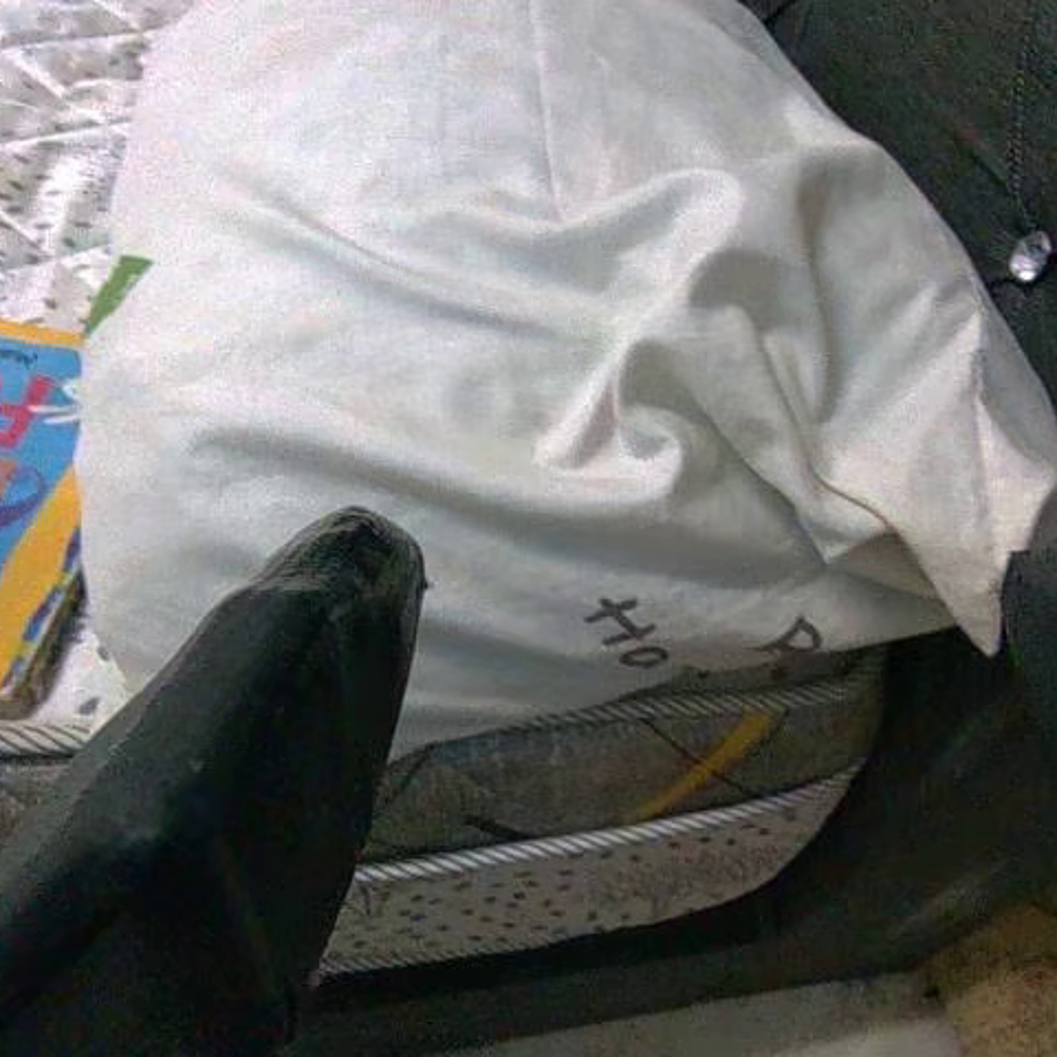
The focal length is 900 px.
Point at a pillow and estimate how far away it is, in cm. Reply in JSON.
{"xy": [573, 355], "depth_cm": 27.3}
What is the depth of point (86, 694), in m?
0.32
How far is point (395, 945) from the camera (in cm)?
44.3
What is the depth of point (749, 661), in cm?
31.3
